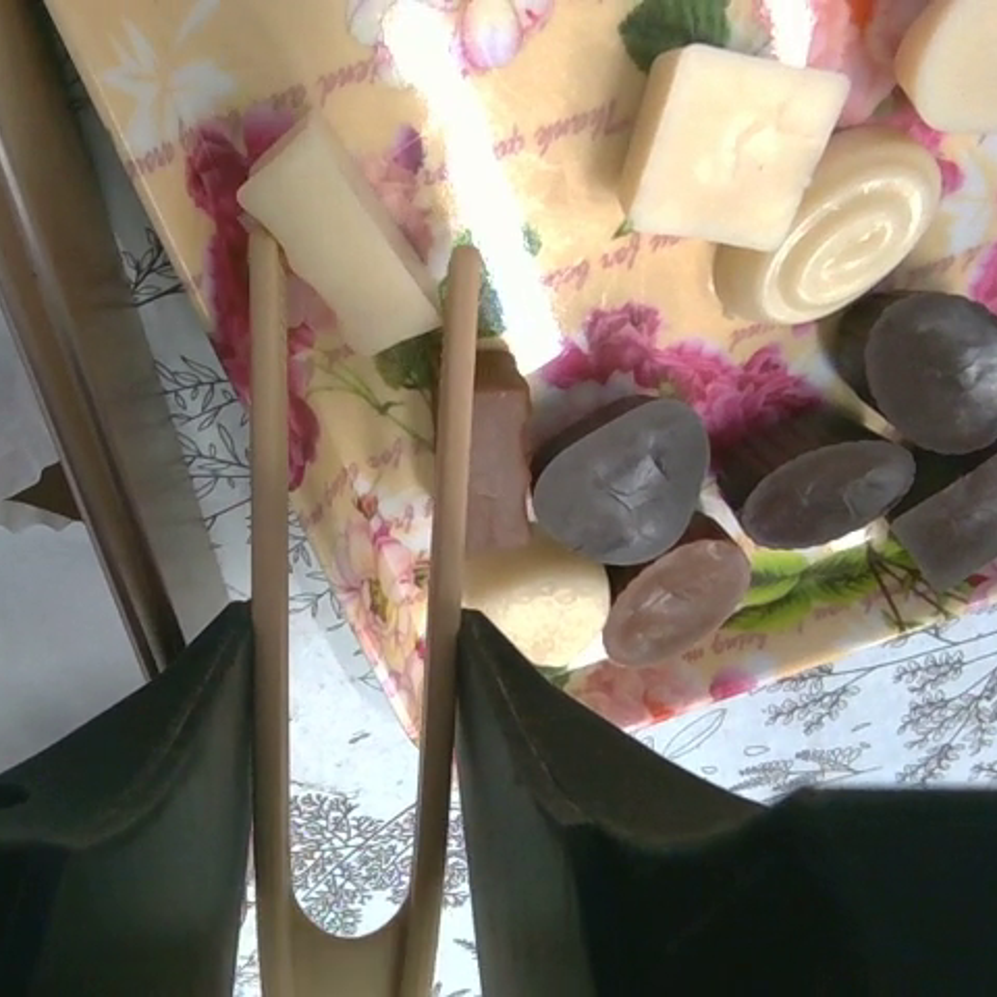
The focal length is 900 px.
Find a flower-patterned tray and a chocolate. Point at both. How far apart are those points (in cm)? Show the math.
Flower-patterned tray: pixel (489, 133), depth ≈ 14.7 cm
Chocolate: pixel (624, 466), depth ≈ 16.2 cm
Gap across the image ≈ 6.0 cm
Depth gap = 16.2 - 14.7 = 1.5 cm
Distance = √(gap across the image² + depth gap²) = √(6.0² + 1.5²) = 6.2 cm
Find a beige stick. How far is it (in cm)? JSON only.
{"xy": [300, 944], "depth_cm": 13.4}
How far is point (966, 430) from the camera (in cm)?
16.4
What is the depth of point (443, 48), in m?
0.140
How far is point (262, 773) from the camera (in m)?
0.130
